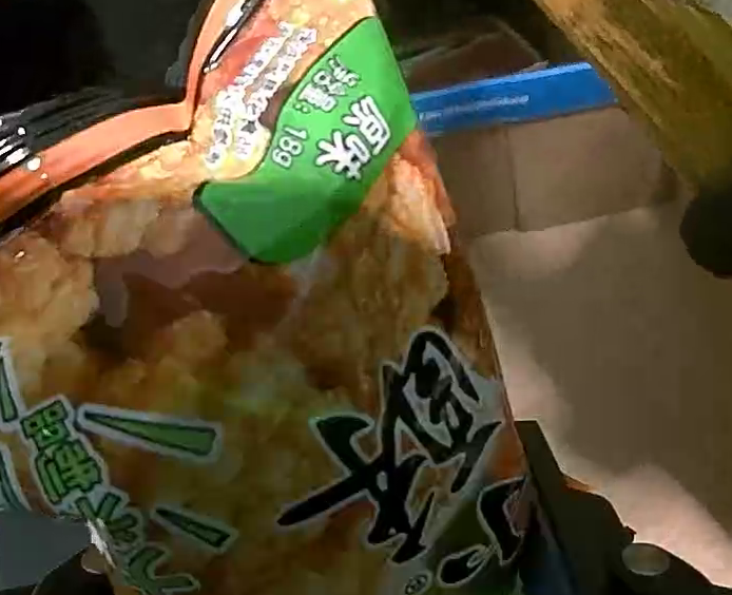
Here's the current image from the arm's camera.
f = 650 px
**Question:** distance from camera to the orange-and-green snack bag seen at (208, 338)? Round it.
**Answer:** It's 6 cm away.

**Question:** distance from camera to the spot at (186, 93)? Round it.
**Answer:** It's 6 cm away.

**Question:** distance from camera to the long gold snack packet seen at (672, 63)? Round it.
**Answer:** It's 10 cm away.

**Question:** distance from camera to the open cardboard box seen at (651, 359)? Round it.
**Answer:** It's 30 cm away.

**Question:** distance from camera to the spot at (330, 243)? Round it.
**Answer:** It's 6 cm away.

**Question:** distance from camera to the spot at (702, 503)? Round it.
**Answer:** It's 26 cm away.

